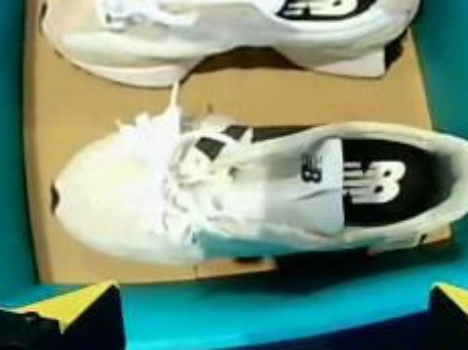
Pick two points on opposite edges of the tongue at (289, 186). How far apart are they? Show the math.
True size: about 5.6 cm
Endpoints: (238, 186), (341, 186)
Apparent size = 341 - 238 = 103 px
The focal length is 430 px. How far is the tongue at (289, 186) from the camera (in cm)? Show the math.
Distance from the camera = focal length * true size / apparent size = 430 * 5.6 / 103 = 23.4 cm
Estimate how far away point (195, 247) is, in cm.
24.3
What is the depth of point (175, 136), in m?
0.242
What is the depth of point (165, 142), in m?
0.242
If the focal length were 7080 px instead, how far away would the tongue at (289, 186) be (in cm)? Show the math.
Distance from the camera = focal length * true size / apparent size = 7080 * 5.6 / 103 = 384.9 cm
